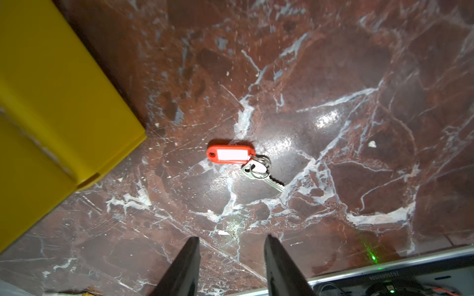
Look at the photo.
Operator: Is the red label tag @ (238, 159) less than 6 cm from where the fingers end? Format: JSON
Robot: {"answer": false}
